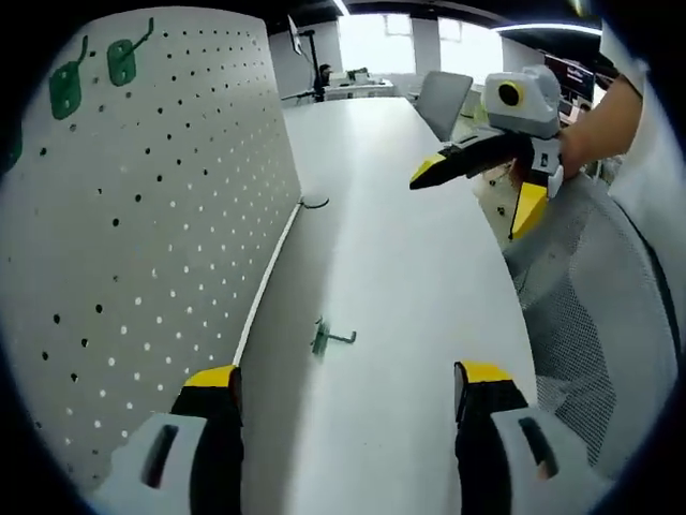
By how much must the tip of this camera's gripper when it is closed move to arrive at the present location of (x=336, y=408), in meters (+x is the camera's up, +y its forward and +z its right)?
(-0.095, 0.068, -0.007)

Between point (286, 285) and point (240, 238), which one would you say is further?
point (286, 285)

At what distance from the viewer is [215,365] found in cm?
19.2

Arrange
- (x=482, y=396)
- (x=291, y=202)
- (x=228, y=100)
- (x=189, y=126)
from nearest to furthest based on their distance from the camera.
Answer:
(x=482, y=396) < (x=189, y=126) < (x=228, y=100) < (x=291, y=202)

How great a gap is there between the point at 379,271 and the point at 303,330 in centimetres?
12.5

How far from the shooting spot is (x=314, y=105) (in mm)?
1397

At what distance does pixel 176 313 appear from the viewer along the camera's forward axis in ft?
0.48

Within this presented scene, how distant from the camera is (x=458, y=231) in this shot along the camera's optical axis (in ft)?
1.11

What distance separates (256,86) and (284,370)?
0.36m

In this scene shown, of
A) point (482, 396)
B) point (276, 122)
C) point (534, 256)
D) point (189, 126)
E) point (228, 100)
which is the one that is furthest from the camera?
point (276, 122)

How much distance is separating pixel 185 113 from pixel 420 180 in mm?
233

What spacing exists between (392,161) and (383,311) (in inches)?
16.53

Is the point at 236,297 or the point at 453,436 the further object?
the point at 236,297

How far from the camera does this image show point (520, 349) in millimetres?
196

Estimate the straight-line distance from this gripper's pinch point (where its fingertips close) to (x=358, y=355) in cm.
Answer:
11.7

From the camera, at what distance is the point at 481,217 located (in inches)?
13.98

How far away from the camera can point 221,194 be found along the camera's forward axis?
0.20 metres

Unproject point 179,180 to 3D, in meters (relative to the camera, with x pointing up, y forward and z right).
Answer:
(0.068, 0.144, -0.140)

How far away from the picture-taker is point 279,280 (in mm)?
311

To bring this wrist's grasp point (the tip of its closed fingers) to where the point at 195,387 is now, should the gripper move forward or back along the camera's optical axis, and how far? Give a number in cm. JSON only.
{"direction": "back", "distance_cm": 5.4}

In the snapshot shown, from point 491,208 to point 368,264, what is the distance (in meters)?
1.64

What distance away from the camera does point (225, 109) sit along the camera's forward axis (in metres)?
0.18

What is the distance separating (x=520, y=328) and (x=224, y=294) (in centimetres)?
35.2

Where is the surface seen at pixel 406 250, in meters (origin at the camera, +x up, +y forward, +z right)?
(0.017, 0.322, 0.089)

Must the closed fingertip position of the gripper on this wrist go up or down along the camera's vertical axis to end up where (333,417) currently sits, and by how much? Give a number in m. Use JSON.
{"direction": "down", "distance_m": 0.103}

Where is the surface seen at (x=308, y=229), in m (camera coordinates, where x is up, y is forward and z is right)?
(0.056, 0.380, -0.064)

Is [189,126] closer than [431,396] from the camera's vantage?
Yes
